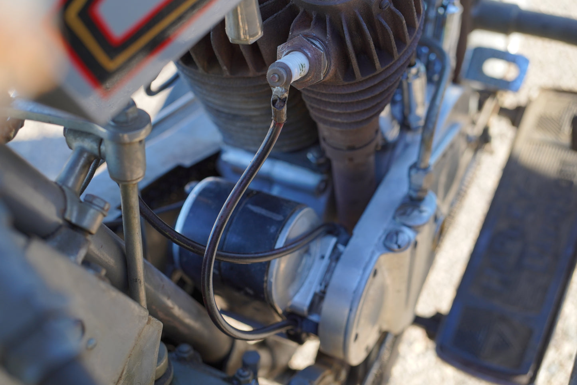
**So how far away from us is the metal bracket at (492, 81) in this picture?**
126.5 cm or so.

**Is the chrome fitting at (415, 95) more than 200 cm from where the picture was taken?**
no

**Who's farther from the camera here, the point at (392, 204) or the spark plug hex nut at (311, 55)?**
The more distant is the point at (392, 204).

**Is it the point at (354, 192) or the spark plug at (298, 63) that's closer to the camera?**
It's the spark plug at (298, 63).

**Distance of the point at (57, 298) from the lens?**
I'd say 59.0 cm.

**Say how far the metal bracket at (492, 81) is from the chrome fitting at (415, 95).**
Estimated: 27.5 cm.

